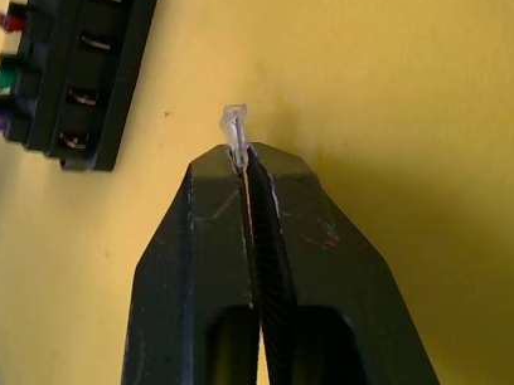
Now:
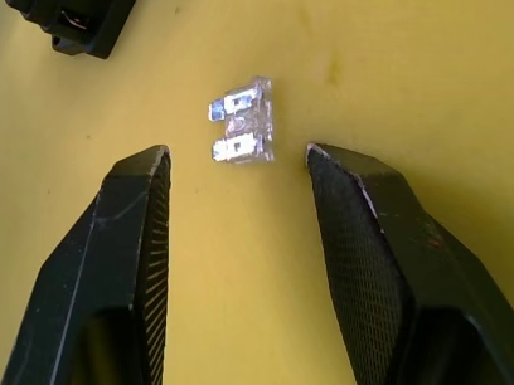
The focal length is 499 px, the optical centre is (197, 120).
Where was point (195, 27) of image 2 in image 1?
[185, 128]
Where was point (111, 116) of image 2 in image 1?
[124, 229]
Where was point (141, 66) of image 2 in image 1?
[143, 174]
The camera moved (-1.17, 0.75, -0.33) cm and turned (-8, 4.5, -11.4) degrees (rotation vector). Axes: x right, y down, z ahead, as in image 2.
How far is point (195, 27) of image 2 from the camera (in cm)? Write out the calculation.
Same point in image 1: (185, 128)
Lens distortion: small
Corrected for the turn = (185, 128) rotated by (8, -4.5, 11.4) degrees = (151, 52)
Parallax in x = 151 - 195 = -44 px
Pixels from centre = 151 - 197 = -46 px
Depth = (focal length * move right - pixels from centre * move ahead) / parallax = (499 * (-1.17) - (-46) * (-0.33)) / (-44) = (-583.83 - 15.18) / (-44) = -599.01 / (-44) = 13.6 cm
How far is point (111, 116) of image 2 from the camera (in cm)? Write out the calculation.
Same point in image 1: (124, 229)
Lens distortion: small
Corrected for the turn = (124, 229) rotated by (8, -4.5, 11.4) degrees = (72, 139)
Parallax in x = 72 - 111 = -39 px
Pixels from centre = 72 - 197 = -125 px
Depth = (focal length * move right - pixels from centre * move ahead) / parallax = (499 * (-1.17) - (-125) * (-0.33)) / (-39) = (-583.83 - 41.25) / (-39) = -625.08 / (-39) = 16.0 cm
